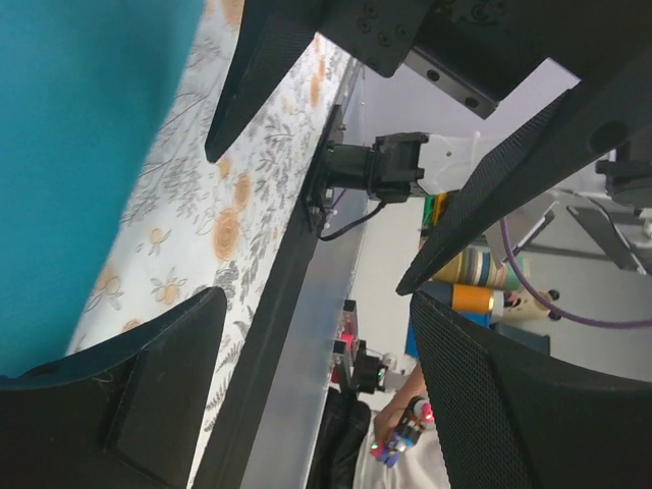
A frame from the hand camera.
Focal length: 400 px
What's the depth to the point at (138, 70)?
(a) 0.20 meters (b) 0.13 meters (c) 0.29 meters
a
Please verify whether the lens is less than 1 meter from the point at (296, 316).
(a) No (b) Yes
b
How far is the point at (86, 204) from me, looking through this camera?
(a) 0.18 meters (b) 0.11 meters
a
